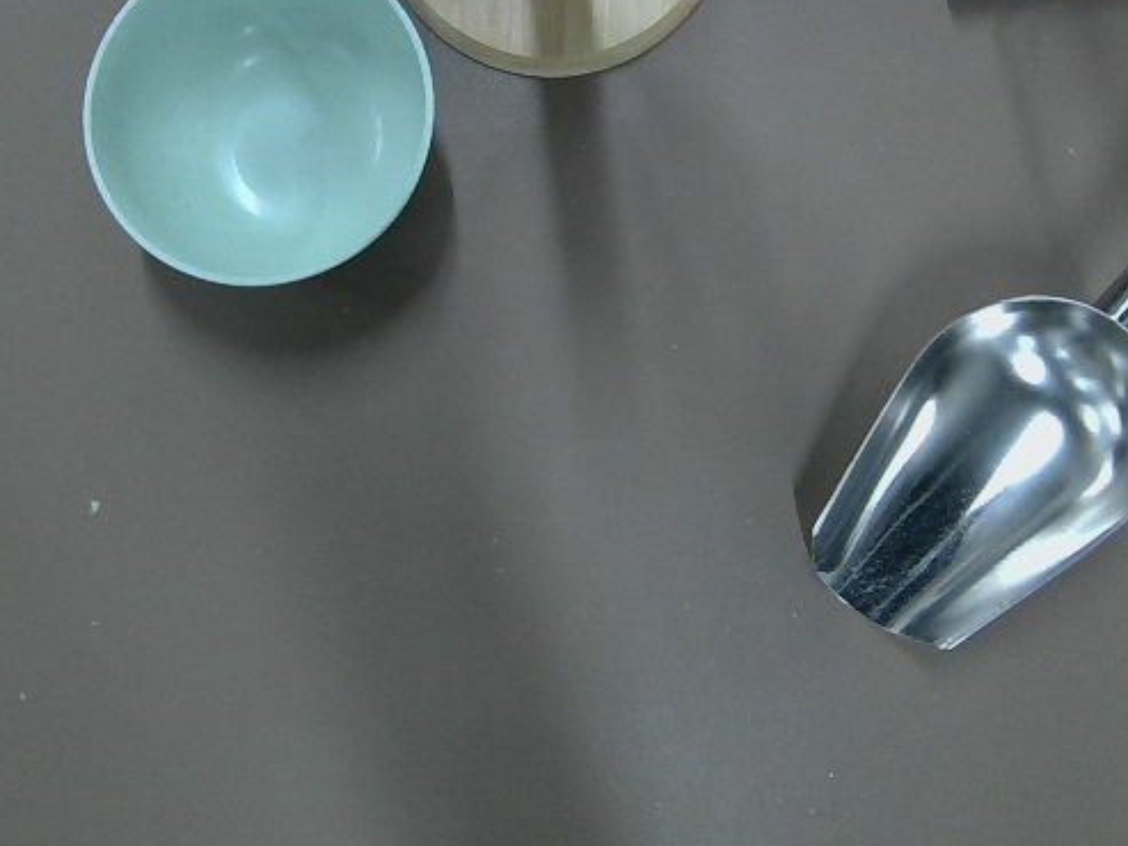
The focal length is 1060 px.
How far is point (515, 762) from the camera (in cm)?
43.2
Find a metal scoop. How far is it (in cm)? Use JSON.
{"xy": [1017, 444], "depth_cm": 40.8}
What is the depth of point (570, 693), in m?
0.433
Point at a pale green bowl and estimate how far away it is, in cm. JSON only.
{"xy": [259, 94], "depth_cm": 44.7}
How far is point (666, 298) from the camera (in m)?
0.444
